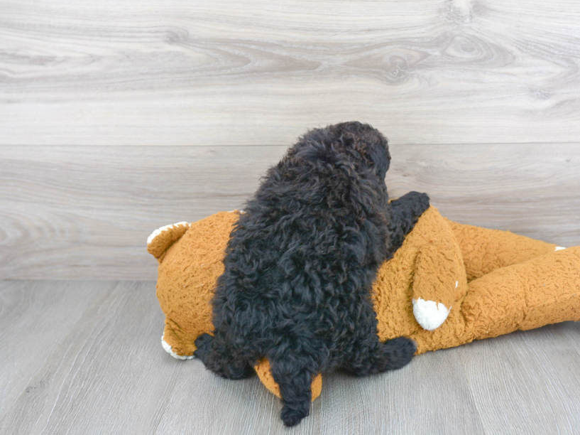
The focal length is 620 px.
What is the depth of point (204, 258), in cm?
77.6
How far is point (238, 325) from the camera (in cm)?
68.4
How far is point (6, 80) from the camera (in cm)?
93.5
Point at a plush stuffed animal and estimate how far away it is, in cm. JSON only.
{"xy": [417, 285], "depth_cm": 76.1}
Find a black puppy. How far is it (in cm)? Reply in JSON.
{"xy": [312, 266], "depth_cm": 68.4}
